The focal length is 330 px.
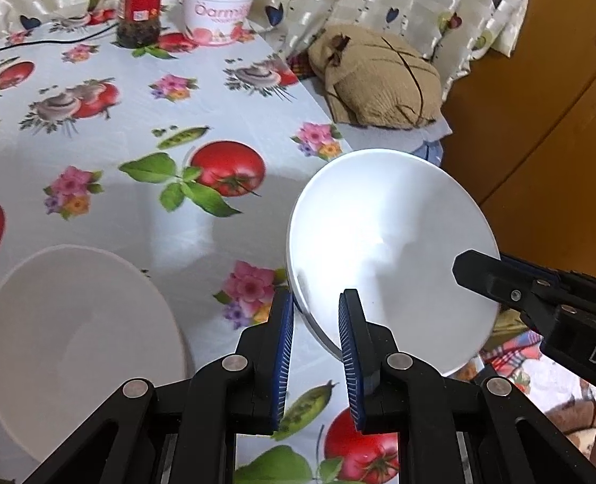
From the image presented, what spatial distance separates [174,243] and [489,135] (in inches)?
34.71

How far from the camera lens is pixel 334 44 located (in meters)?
0.547

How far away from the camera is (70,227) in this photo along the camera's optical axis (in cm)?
21.1

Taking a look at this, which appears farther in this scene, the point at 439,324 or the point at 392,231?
the point at 392,231

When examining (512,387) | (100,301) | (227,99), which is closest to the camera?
(512,387)

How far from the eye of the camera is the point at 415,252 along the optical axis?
18.1 centimetres

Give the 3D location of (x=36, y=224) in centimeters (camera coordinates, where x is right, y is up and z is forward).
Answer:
(-21.1, 0.9, 20.1)

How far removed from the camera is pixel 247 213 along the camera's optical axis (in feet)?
0.866

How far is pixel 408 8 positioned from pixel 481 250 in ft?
2.551

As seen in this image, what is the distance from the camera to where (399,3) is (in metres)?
0.614

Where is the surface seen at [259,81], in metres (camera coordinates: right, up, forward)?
(-0.049, 0.195, 0.365)

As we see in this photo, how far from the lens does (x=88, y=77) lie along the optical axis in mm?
295

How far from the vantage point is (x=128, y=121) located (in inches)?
10.95

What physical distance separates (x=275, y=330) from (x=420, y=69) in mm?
674

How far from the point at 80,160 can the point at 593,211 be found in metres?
0.984

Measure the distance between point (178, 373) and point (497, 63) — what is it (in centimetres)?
95.4

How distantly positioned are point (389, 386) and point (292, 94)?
358 millimetres

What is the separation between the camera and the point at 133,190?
0.243 m

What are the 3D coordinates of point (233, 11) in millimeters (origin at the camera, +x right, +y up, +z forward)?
(-88, 297, 344)

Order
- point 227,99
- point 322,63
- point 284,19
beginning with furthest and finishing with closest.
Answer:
point 322,63
point 284,19
point 227,99

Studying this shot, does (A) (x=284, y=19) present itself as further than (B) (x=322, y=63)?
No

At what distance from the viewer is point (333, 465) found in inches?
7.14

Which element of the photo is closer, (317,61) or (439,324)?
(439,324)
